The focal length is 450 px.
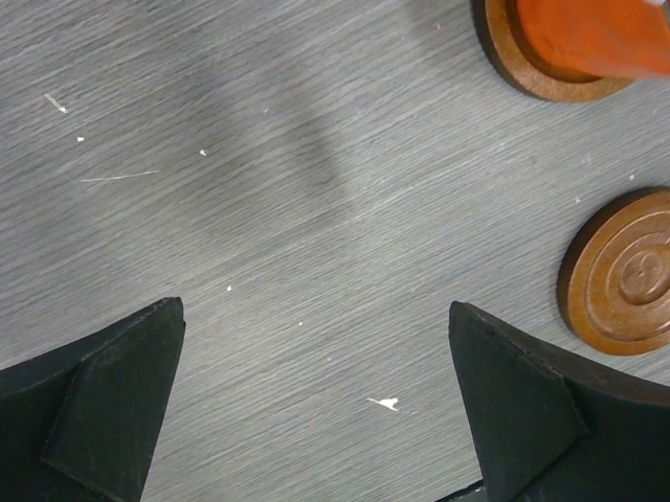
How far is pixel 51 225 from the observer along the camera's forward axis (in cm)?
21.7

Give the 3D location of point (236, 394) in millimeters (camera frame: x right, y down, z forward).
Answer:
(-59, 86, 267)

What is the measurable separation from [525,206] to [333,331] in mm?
130

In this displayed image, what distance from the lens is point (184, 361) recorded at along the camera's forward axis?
0.254 m

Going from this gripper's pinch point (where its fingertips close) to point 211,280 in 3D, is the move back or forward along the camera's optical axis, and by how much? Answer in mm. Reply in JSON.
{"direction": "forward", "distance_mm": 92}

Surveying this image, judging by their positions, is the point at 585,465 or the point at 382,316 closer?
the point at 585,465

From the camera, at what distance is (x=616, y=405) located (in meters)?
0.066

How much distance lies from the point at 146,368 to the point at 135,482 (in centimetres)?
2.8

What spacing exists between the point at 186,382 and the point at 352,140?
0.541 feet

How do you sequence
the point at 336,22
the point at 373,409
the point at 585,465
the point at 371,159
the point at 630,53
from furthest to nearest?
the point at 373,409
the point at 371,159
the point at 336,22
the point at 630,53
the point at 585,465

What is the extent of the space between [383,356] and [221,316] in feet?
0.329

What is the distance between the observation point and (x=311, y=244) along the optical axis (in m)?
0.244

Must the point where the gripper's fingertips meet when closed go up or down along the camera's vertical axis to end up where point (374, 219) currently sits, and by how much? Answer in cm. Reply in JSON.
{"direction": "up", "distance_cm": 3.6}

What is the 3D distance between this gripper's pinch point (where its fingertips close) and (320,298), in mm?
107

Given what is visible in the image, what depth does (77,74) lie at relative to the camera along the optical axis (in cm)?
19.8

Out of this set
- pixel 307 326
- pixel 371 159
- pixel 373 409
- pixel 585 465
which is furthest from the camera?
pixel 373 409

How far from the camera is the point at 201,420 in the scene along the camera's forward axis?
0.269 meters

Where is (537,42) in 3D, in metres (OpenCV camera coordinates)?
(0.093, -0.096, 0.209)

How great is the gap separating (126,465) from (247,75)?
0.559 ft

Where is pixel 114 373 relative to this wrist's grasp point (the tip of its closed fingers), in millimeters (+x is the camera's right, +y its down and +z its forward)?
(-42, 9, -51)

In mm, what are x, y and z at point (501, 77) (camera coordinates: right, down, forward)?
(85, -88, 232)

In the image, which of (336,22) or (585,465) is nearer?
(585,465)

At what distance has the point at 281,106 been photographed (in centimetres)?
21.8

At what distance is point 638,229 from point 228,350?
247mm

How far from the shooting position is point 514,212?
0.259 metres

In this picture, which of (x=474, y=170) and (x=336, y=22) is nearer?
(x=336, y=22)

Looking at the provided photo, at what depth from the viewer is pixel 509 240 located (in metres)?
0.264
